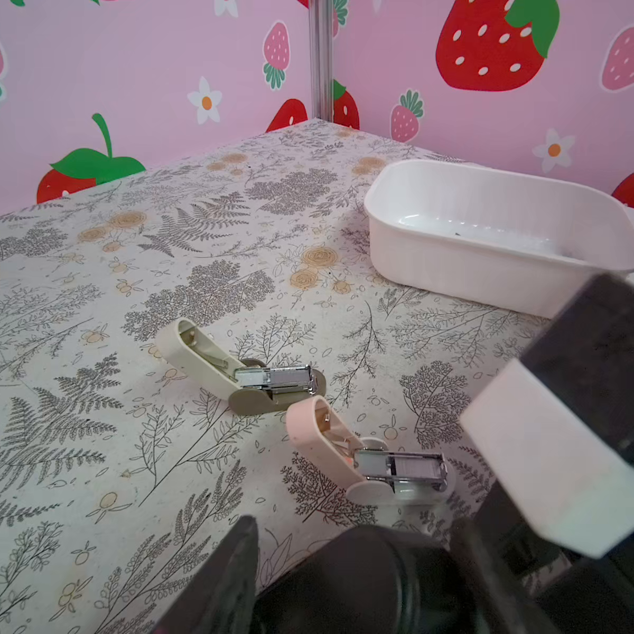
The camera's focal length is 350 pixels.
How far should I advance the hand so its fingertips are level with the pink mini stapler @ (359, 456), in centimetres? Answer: Approx. 9.2 centimetres
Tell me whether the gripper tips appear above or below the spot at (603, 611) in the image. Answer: Above
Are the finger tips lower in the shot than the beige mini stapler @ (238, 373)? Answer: Yes
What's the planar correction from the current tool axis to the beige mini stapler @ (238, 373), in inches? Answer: 3.1 inches left, 1.8 inches down
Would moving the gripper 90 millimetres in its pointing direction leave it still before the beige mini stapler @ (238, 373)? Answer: Yes
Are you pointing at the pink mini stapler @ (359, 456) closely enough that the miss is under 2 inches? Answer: No
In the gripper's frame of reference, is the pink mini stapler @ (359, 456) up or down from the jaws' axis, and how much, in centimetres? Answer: 6.5 centimetres down
